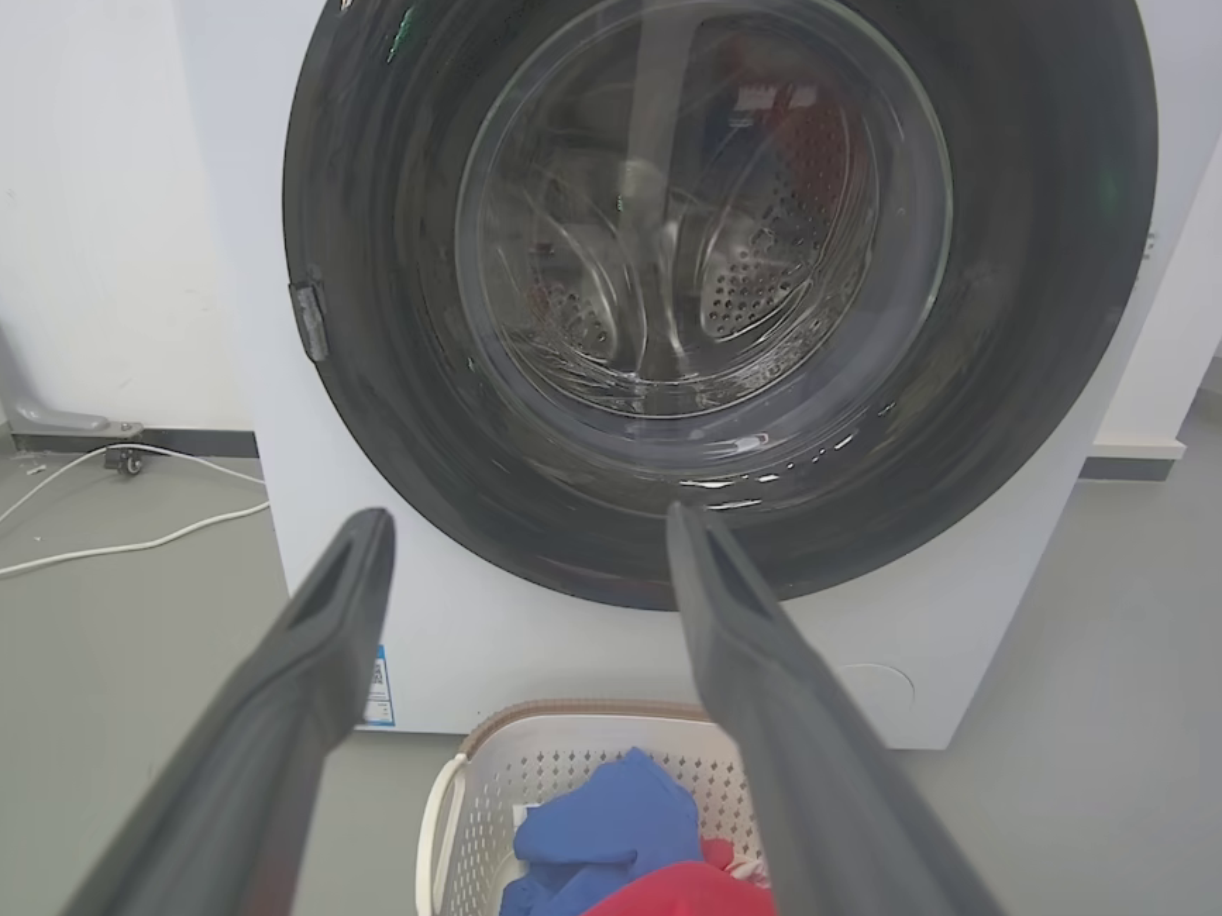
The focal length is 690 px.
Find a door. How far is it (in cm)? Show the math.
Pixel: (1047, 274)
Edges: (291, 300), (1126, 300)
Size in the image = 1126 - 291 = 835 px
Physical size ≈ 48.8 cm
Distance = focal length * physical size / size in the image = 690 * 48.8 / 835 = 40.3 cm
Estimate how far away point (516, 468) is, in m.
0.480
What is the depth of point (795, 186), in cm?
44.6
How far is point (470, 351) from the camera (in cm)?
47.1
